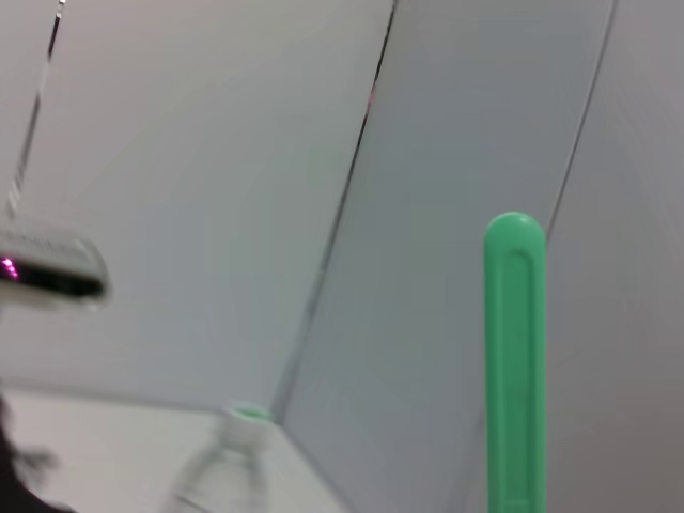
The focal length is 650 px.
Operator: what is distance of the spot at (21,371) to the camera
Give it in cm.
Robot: 79.3 cm
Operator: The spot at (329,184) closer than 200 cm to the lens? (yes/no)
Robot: yes
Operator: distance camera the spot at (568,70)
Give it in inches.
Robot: 24.3 in
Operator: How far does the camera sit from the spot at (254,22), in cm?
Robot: 83.1 cm
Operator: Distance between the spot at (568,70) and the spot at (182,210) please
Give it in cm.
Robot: 48.8 cm
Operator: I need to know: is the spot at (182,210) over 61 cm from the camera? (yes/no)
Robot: yes
